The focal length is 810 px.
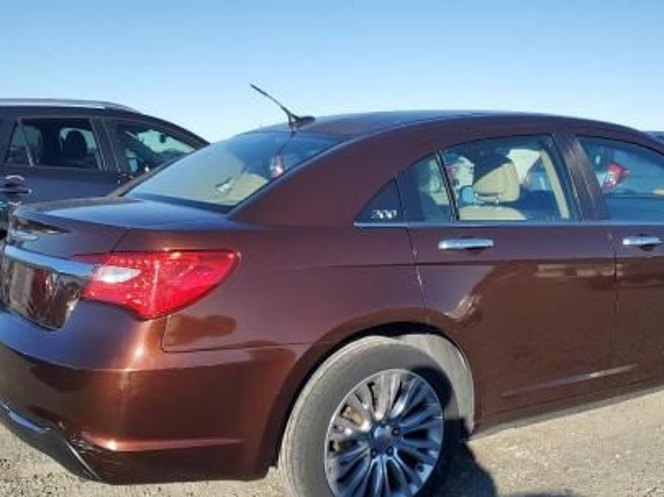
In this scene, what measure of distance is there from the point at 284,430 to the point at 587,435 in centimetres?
185

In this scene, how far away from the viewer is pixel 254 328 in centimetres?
278

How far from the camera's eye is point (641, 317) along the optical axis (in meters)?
3.74

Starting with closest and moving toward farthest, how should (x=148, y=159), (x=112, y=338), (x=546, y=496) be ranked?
(x=112, y=338), (x=546, y=496), (x=148, y=159)

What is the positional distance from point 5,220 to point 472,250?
422 cm

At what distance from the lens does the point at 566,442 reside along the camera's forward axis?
12.9ft

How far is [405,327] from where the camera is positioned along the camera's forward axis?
124 inches

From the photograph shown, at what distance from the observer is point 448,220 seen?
3.30 meters

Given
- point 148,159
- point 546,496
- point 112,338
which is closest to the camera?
point 112,338

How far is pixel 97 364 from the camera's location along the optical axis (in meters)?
2.69

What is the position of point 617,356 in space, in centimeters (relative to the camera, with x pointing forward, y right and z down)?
(369, 135, 51)

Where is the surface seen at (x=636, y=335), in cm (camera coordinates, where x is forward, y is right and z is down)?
(373, 146, 41)

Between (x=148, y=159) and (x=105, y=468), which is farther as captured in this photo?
(x=148, y=159)

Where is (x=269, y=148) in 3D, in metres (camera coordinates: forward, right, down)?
(3.65, -0.27, -0.44)

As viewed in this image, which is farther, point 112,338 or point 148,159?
point 148,159

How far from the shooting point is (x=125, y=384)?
2657 mm

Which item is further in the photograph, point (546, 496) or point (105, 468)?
point (546, 496)

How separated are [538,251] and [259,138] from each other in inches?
55.5

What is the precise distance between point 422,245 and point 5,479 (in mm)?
2177

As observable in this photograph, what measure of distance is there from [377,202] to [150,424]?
1190mm

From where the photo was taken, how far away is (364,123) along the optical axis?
364 cm

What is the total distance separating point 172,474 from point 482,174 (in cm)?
179

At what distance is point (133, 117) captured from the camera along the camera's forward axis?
22.9ft
